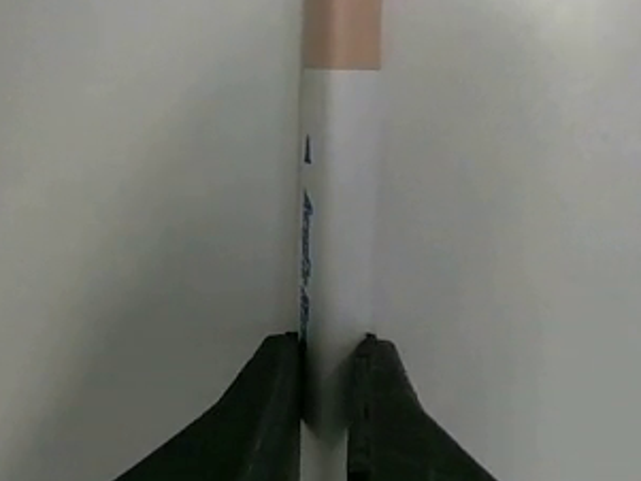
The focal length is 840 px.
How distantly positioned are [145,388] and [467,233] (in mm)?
65

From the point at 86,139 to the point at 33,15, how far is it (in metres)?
0.022

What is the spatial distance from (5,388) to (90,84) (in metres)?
0.060

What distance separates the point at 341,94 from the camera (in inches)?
5.24

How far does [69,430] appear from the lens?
0.159m

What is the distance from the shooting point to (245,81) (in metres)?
0.140

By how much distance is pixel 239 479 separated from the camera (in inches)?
3.28

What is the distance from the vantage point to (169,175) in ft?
0.477

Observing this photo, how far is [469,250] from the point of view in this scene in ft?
0.466

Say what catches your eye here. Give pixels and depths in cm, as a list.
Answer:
- pen (337, 222): 13.7 cm

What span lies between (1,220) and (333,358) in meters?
0.064

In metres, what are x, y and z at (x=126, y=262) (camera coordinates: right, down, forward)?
(-0.034, 0.004, 0.150)

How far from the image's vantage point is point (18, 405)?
159 mm

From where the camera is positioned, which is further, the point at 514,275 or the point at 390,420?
the point at 514,275

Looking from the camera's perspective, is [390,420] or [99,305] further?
[99,305]

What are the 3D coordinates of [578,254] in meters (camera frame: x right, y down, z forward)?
(0.044, 0.002, 0.140)

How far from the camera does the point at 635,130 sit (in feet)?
0.440

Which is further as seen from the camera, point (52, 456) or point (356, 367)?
point (52, 456)
